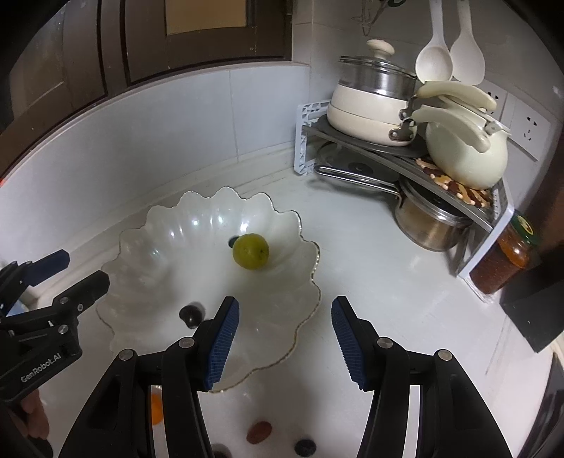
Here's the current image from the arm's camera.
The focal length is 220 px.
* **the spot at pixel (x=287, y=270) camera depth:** 27.6 cm
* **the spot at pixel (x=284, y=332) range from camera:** 20.4 cm
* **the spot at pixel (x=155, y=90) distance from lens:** 23.0 cm
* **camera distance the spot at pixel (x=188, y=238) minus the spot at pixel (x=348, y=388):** 11.7 cm
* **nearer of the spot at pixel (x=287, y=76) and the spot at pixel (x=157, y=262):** The spot at pixel (x=157, y=262)
